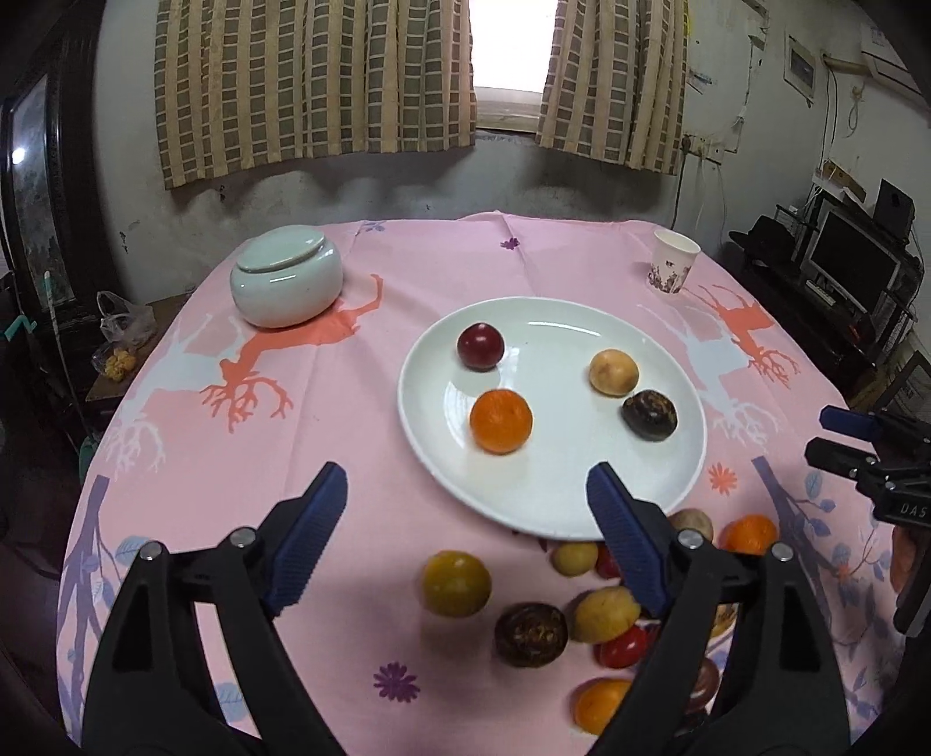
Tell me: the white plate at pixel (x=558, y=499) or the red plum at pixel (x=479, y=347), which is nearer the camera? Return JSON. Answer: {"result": "white plate"}
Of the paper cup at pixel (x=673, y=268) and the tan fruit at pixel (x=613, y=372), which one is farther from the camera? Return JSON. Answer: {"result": "paper cup"}
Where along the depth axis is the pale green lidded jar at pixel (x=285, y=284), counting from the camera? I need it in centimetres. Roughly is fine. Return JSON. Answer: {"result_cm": 33}
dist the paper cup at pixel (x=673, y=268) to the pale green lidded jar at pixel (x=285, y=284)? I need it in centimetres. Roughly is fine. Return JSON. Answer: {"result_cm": 48}
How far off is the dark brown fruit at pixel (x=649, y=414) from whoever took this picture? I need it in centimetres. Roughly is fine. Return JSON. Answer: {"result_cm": 26}
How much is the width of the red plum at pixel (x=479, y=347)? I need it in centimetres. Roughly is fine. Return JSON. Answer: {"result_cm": 4}
